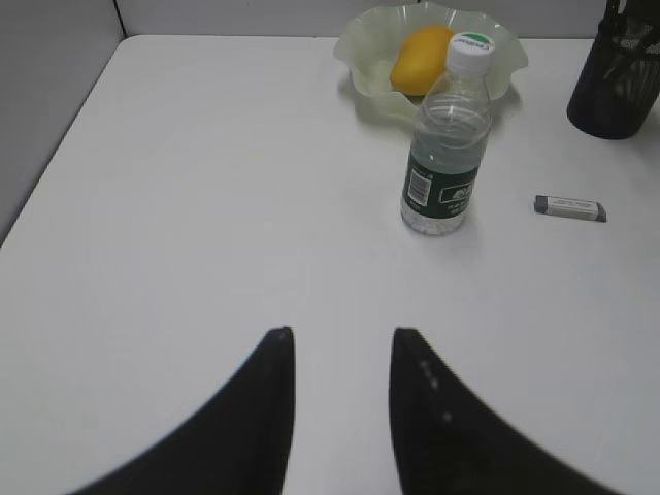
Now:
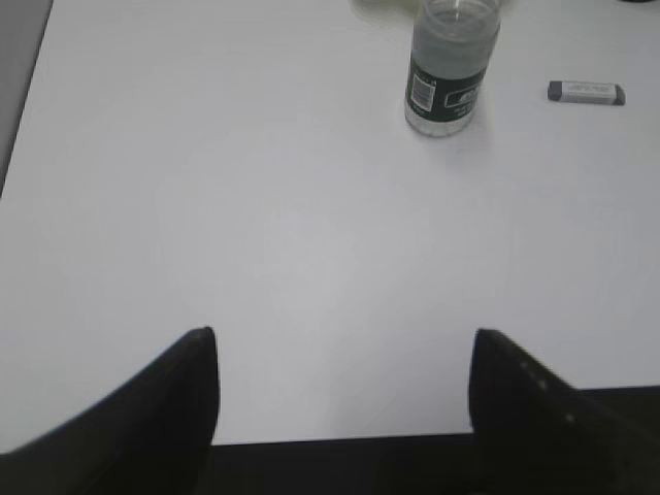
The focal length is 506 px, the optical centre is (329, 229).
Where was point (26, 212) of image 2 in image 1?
[17, 274]
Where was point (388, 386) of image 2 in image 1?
[374, 479]
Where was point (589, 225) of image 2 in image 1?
[581, 326]
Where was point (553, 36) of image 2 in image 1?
[536, 161]
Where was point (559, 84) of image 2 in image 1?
[545, 198]
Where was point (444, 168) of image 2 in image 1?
[438, 263]
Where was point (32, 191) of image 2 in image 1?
[28, 254]
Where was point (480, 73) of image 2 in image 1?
[472, 172]
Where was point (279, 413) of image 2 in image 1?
out of view
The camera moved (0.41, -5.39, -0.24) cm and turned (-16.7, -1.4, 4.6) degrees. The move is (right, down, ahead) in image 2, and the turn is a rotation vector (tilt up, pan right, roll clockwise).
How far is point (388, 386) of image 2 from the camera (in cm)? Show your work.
In image 1: (374, 479)
Lens distortion: small
Without the rotation = (374, 479) rotated by (16.7, 1.4, -4.6) degrees = (395, 311)
Disparity in y = 311 − 386 = -75 px
Pixels from centre = 311 − 229 = 82 px
Depth = (focal length × move down − pixels from centre × move ahead) ÷ disparity = (506 × (-5.39) − 82 × (-0.24)) ÷ (-75) = (-2727.34 − (-19.68)) ÷ (-75) = -2707.66 ÷ (-75) = 36.1 cm
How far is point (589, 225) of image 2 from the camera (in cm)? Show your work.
In image 1: (581, 326)
Lens distortion: small
Without the rotation = (581, 326) rotated by (16.7, 1.4, -4.6) degrees = (596, 156)
Disparity in y = 156 − 225 = -69 px
Pixels from centre = 156 − 229 = -73 px
Depth = (focal length × move down − pixels from centre × move ahead) ÷ disparity = (506 × (-5.39) − (-73) × (-0.24)) ÷ (-69) = (-2727.34 − 17.52) ÷ (-69) = -2744.86 ÷ (-69) = 39.8 cm
